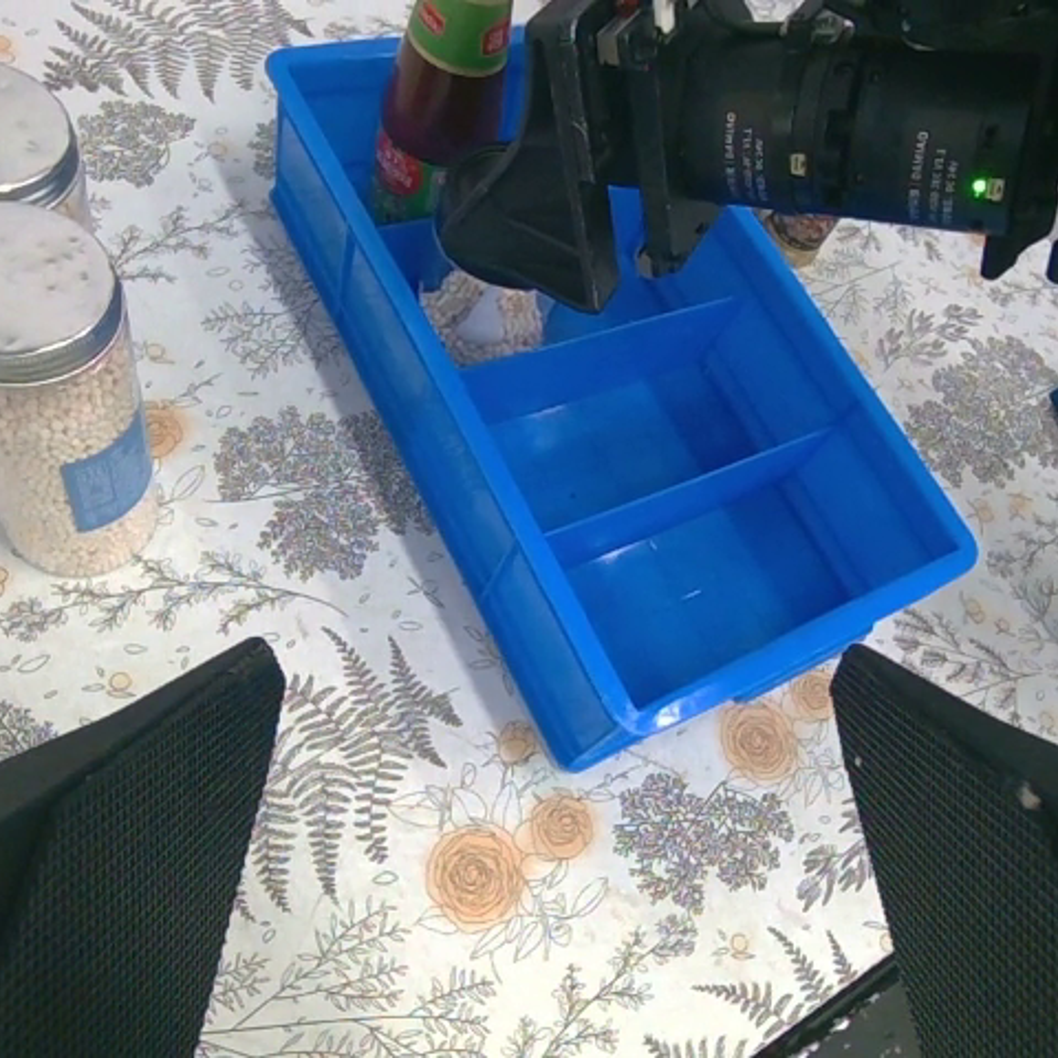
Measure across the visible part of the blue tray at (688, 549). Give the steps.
Actual span ~ 20.4 cm
Edges: (395, 435), (770, 245)
Span in the image = sqrt((770 - 395)**2 + (435 - 245)**2) = 420 px
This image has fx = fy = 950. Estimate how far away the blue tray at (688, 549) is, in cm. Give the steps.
Distance from the camera = focal length * actual span / span in the image = 950 * 20.4 / 420 = 46.1 cm
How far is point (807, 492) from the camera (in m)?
0.488
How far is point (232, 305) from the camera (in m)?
0.460
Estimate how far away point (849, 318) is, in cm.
59.1
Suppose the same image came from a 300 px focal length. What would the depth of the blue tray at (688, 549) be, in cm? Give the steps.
Distance from the camera = focal length * actual span / span in the image = 300 * 20.4 / 420 = 14.6 cm
